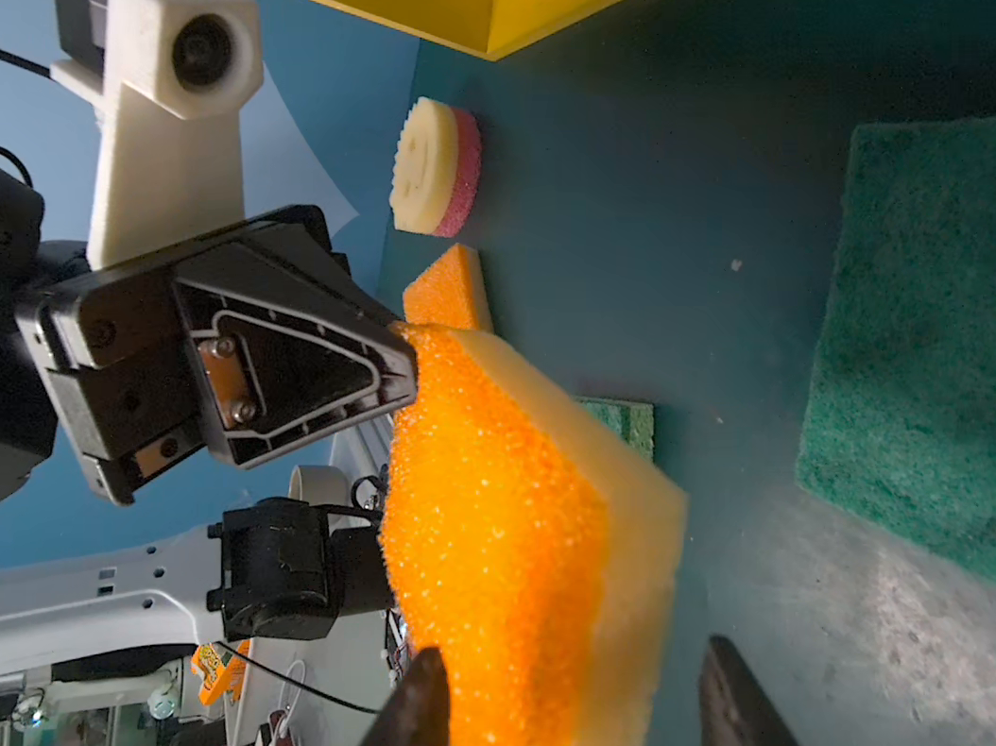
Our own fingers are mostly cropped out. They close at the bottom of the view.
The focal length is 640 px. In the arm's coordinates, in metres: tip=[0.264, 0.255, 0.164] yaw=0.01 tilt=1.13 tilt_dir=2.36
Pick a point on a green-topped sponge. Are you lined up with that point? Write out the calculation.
Green-topped sponge: pixel (987, 207)
Going straight down, the gripper lands at: (555, 672)
Gap right in the image ~ 0.017 m
Gap up in the image ~ 0.092 m
Image right, in the arm's axes = (cos(yaw), sin(yaw)) = (cos(0.01), sin(0.01)) = (1.000, 0.010)
Image up, in the arm's axes = (-sin(yaw), cos(yaw)) = (-0.010, 1.000)
Move = gap right * image right + gap up * image up = 0.017 * (1.000, 0.010) + 0.092 * (-0.010, 1.000) = (0.016, 0.092) m
Target = tip + move = (0.264, 0.255) + (0.016, 0.092) = (0.280, 0.347) m
Length of the move = sqrt(0.016**2 + 0.092**2) = 0.093 m
Lined up (within 0.02 m)? 0.093 >= 0.02, so no
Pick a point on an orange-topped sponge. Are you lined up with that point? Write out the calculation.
Orange-topped sponge: pixel (445, 297)
Going straight down, the gripper lands at: (555, 672)
Gap right in the image ~ -0.342 m
Gap up in the image ~ 0.144 m
Image right, in the arm's axes = (cos(yaw), sin(yaw)) = (cos(0.01), sin(0.01)) = (1.000, 0.010)
Image up, in the arm's axes = (-sin(yaw), cos(yaw)) = (-0.010, 1.000)
Move = gap right * image right + gap up * image up = -0.342 * (1.000, 0.010) + 0.144 * (-0.010, 1.000) = (-0.343, 0.141) m
Target = tip + move = (0.264, 0.255) + (-0.343, 0.141) = (-0.079, 0.396) m
Length of the move = sqrt((-0.343)**2 + 0.141**2) = 0.371 m
Lined up (within 0.02 m)? 0.371 >= 0.02, so no
